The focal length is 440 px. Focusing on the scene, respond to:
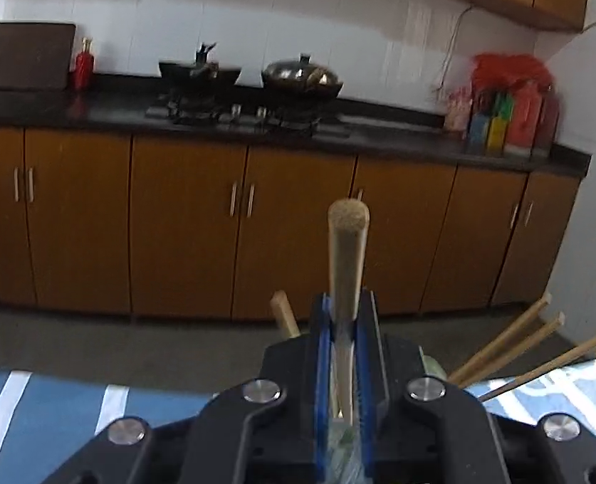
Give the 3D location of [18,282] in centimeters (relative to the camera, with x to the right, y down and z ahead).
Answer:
(-104.3, 17.6, 138.9)

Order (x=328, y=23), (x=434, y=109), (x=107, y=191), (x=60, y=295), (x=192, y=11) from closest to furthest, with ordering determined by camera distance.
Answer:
(x=107, y=191) < (x=60, y=295) < (x=192, y=11) < (x=328, y=23) < (x=434, y=109)

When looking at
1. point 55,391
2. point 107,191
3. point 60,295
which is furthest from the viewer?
point 60,295

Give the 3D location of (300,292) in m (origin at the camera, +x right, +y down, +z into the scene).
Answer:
(0.007, 0.190, 1.657)

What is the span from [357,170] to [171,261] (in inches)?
28.37

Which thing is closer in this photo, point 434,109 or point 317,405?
point 317,405

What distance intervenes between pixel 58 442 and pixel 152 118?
116.1 centimetres

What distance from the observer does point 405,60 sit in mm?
1925

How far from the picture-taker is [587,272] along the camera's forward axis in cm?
172.6

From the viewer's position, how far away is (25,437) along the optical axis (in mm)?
374

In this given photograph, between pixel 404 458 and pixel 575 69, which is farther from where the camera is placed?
pixel 575 69

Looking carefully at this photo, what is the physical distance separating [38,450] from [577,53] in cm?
244.4

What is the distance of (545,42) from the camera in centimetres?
192.9

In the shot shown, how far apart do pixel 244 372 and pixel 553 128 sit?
1.807 metres

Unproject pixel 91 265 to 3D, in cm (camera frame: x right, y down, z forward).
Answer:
(-73.1, 9.7, 142.7)

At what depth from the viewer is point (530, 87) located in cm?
171.9

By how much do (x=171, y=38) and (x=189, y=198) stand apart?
78.5cm

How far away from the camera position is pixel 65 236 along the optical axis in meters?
1.360

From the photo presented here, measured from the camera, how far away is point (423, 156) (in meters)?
1.524

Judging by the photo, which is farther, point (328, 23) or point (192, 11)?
point (328, 23)

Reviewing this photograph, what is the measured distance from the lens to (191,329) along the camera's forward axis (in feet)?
5.357

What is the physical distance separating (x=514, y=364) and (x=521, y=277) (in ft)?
1.578

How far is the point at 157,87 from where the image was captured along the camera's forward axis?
1.719 meters
